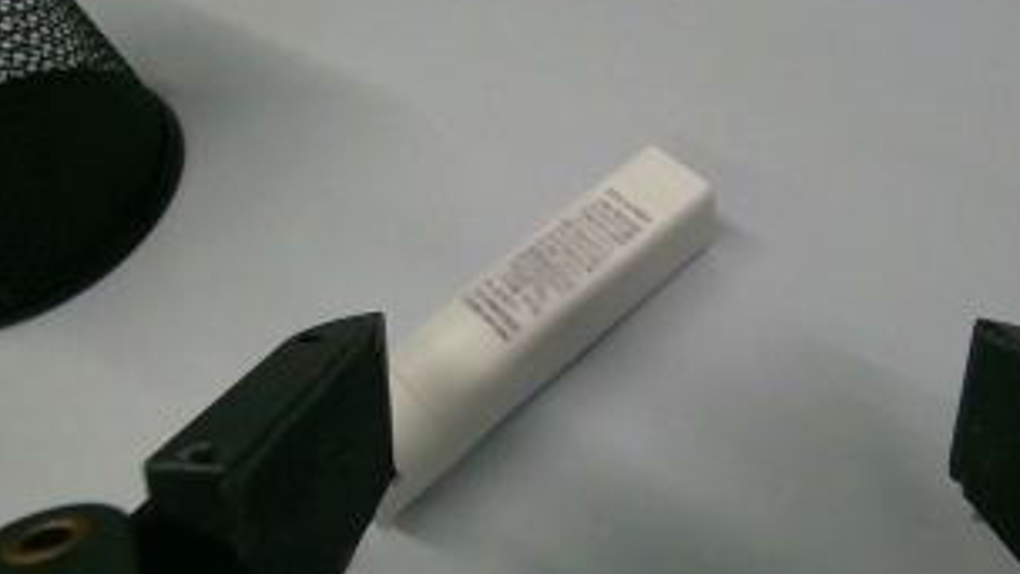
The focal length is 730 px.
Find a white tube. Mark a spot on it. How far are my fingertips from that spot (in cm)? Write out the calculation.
Where the fingertips would meet: pixel (657, 340), depth ≈ 11.2 cm
White tube: pixel (558, 290), depth ≈ 13.4 cm
Forward = object depth - fingertip depth = 13.4 - 11.2 = 2.2 cm
Right of the fingertips ≈ -1.6 cm
Down from the fingertips ≈ -0.8 cm
Straight-line distance = √(forward² + right² + down²) = √(2.2² + (-1.6)² + (-0.8)²) = 2.8 cm
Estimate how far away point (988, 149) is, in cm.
17.1
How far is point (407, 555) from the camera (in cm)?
13.3
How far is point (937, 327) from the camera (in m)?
0.149
